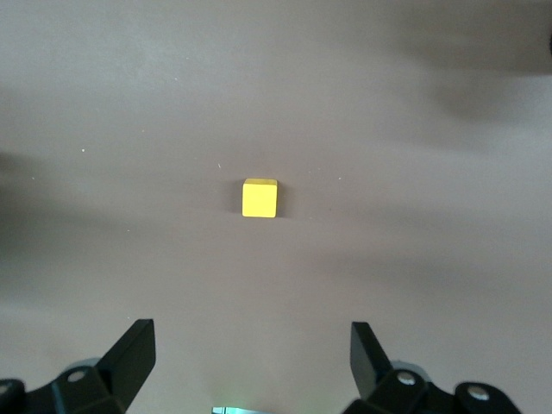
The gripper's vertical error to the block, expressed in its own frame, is 3.5 cm up.
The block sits 49.1 cm from the camera.
